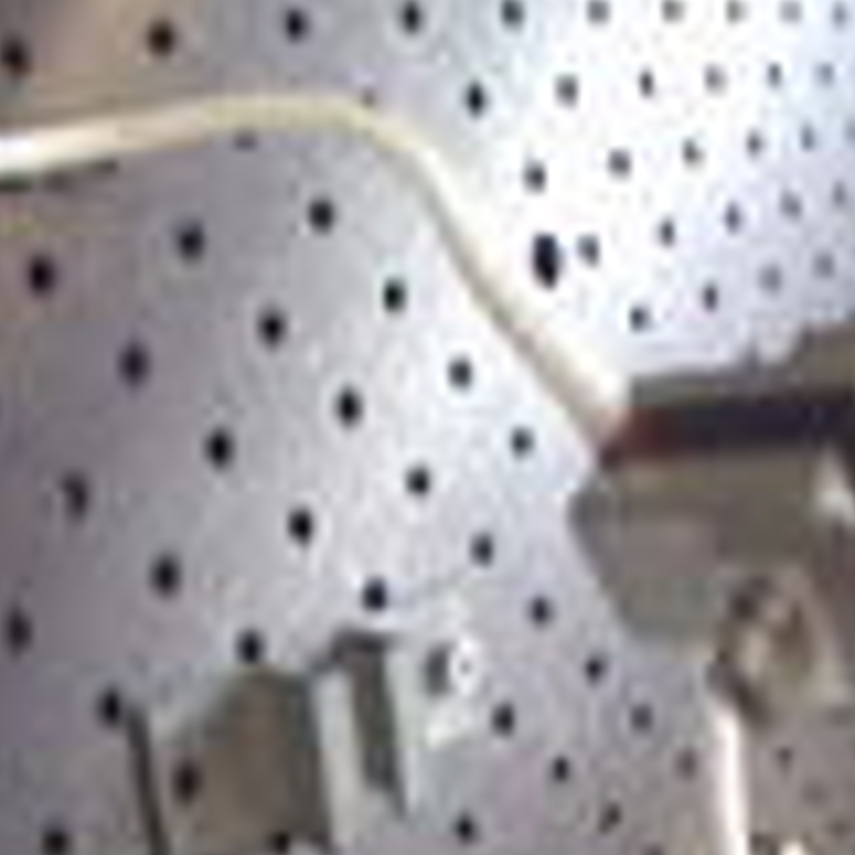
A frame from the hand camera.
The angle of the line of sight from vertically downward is 38°.
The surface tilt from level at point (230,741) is 0°.
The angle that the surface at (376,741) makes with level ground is 85°.
